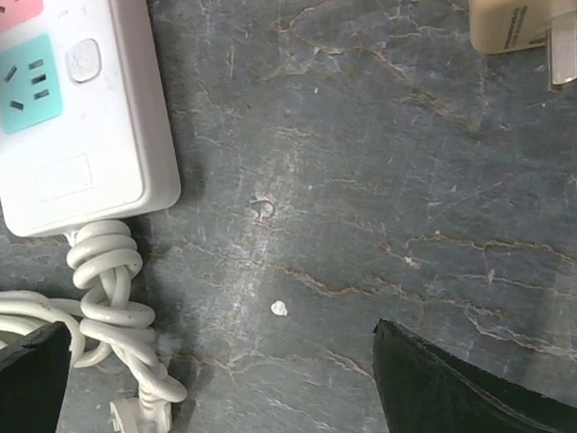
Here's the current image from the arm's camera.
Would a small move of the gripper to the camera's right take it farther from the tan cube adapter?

no

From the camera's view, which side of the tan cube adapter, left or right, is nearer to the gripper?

left

